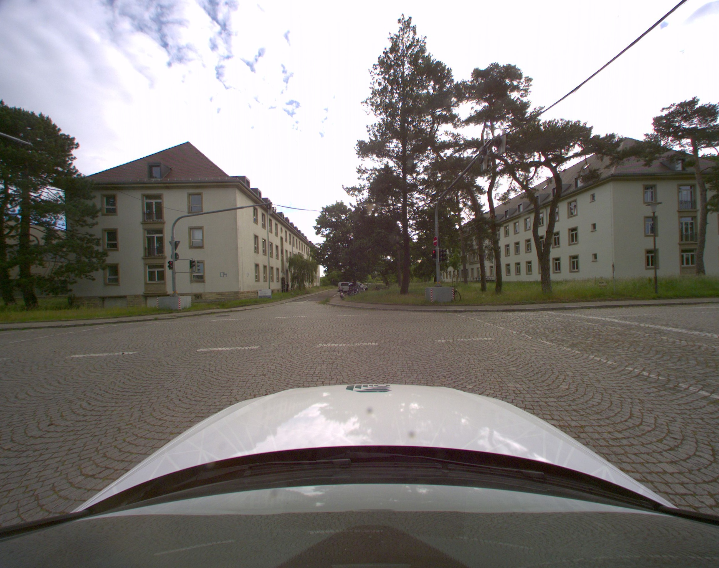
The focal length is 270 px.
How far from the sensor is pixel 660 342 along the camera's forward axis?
613 centimetres

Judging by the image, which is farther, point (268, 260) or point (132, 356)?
point (268, 260)

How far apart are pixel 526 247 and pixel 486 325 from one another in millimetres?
42191

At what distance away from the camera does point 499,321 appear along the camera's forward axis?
371 inches

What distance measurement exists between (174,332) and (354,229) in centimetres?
1572

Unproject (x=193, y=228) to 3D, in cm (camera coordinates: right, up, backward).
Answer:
(-1733, 540, -2721)

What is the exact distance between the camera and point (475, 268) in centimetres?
6230

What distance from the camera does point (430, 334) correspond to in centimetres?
766

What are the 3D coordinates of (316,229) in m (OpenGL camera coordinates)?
(-6.55, 7.05, -36.52)

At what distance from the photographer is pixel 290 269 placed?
48.1 m

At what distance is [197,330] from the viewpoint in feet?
32.0

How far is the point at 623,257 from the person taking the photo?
29.0 metres

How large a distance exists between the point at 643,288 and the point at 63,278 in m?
41.0

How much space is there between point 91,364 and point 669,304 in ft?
72.1

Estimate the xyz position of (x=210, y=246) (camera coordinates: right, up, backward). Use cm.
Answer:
(-1555, 354, -2726)

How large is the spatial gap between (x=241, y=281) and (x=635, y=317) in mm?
29064

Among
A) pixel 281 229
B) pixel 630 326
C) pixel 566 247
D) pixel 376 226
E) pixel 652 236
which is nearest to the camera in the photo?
pixel 630 326

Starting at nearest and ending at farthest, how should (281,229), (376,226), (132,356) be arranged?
1. (132,356)
2. (376,226)
3. (281,229)

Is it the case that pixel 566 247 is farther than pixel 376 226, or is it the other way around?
pixel 566 247

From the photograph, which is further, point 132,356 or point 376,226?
point 376,226

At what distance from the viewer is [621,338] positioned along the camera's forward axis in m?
6.53

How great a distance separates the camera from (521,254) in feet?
148

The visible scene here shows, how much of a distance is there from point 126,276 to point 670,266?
57192mm
